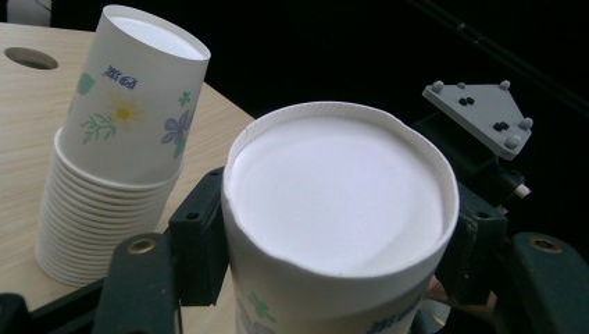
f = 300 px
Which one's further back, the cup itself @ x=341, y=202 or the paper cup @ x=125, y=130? the paper cup
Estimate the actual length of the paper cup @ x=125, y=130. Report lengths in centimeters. around 9.5 centimeters
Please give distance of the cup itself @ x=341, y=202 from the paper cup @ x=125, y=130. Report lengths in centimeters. around 13.0 centimeters
